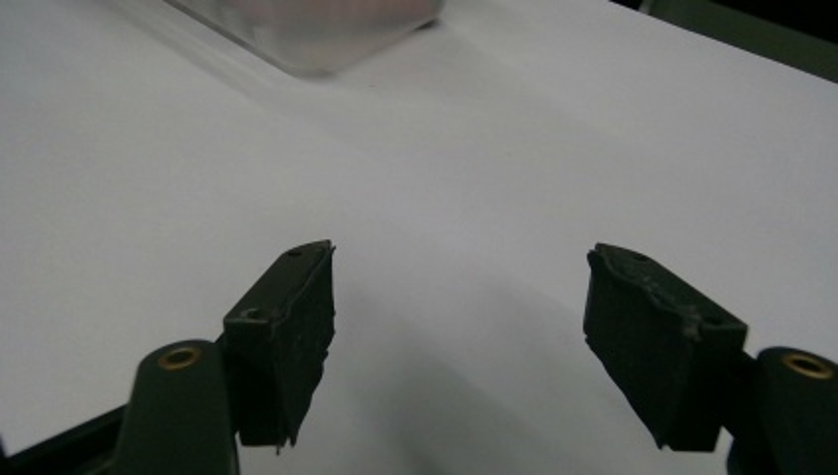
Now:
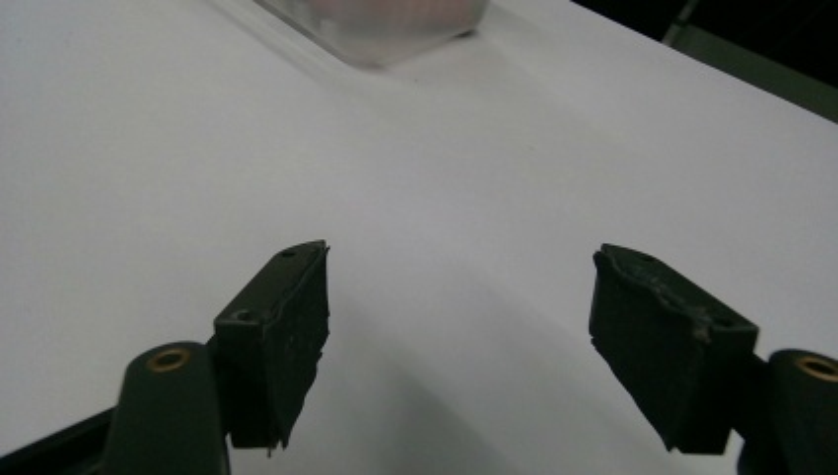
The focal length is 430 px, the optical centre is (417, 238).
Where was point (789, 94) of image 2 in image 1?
[773, 50]
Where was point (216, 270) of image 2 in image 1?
[129, 360]
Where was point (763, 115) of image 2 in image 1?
[763, 84]
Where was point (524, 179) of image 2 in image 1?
[504, 192]
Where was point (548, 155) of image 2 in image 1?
[529, 159]
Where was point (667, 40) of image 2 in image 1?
[644, 7]
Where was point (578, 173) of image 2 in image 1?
[565, 177]
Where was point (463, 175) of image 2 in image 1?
[432, 196]
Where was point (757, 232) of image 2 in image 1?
[775, 225]
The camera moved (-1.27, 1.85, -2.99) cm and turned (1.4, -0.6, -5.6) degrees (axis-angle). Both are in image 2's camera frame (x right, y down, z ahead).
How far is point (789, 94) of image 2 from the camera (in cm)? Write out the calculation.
Same point in image 1: (773, 50)
Lens distortion: small
With the camera's turn undone = (773, 50) rotated by (-1.4, 0.6, 5.6) degrees = (793, 96)
Shift in x = 793 - 789 = 4 px, too small to triangulate
Depth: about 132.3 cm
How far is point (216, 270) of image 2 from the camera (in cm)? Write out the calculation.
Same point in image 1: (129, 360)
Lens distortion: small
With the camera's turn undone = (129, 360) rotated by (-1.4, 0.6, 5.6) degrees = (123, 342)
Shift in x = 123 - 216 = -93 px
Pixels from centre = 123 - 417 = -294 px
Depth = (focal length * move right - pixels from centre * move ahead) / shift = (430 * (-1.27) - (-294) * (-2.99)) / (-93) = (-546.1 - 879.06) / (-93) = -1425.16 / (-93) = 15.3 cm
